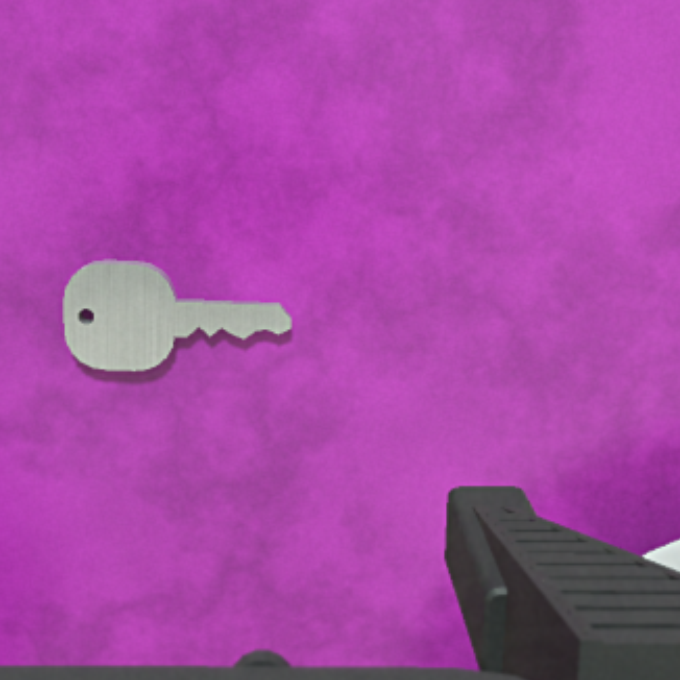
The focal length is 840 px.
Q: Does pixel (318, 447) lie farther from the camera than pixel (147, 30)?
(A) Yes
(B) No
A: A
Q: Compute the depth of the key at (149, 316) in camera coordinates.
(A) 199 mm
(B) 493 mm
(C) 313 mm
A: A
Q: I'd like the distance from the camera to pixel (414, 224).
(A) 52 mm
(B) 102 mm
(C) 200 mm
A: C
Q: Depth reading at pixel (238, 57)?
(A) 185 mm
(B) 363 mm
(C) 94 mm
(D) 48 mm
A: A
